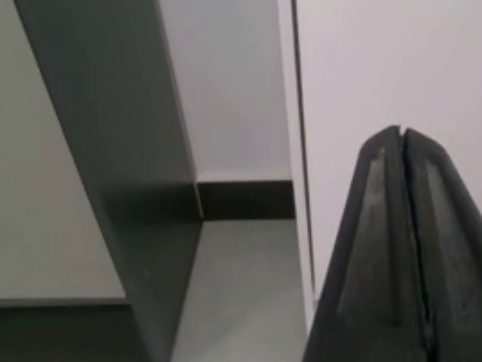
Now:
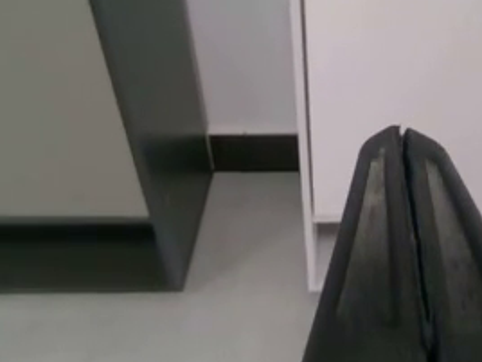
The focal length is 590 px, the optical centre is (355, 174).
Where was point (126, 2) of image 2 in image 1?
[91, 58]
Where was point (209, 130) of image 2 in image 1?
[197, 177]
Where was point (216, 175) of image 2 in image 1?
[206, 225]
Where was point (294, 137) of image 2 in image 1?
[289, 182]
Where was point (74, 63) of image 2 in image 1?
[28, 136]
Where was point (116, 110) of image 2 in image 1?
[81, 186]
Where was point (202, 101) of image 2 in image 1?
[188, 144]
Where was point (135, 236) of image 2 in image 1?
[114, 307]
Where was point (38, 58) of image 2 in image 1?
out of view
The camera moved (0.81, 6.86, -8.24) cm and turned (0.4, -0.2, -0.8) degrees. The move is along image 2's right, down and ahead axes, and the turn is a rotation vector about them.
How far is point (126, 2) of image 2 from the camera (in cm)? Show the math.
In image 1: (91, 58)
Lens distortion: small
With the camera's turn undone = (91, 58) rotated by (-0.4, 0.2, 0.8) degrees = (95, 59)
Parallax in y = 59 - 2 = 57 px
Pixels from centre = 59 - 174 = -115 px
Depth = (focal length * move down - pixels from centre * move ahead) / parallax = (590 * 6.86 - (-115) * (-8.24)) / 57 = (4047.4 - 947.6) / 57 = 3099.8 / 57 = 54.4 cm
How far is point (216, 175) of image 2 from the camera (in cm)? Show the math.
In image 1: (206, 225)
Lens distortion: small
With the camera's turn undone = (206, 225) rotated by (-0.4, 0.2, 0.8) degrees = (207, 227)
Parallax in y = 227 - 175 = 52 px
Pixels from centre = 227 - 174 = 53 px
Depth = (focal length * move down - pixels from centre * move ahead) / parallax = (590 * 6.86 - 53 * (-8.24)) / 52 = (4047.4 - (-436.72)) / 52 = 4484.12 / 52 = 86.2 cm
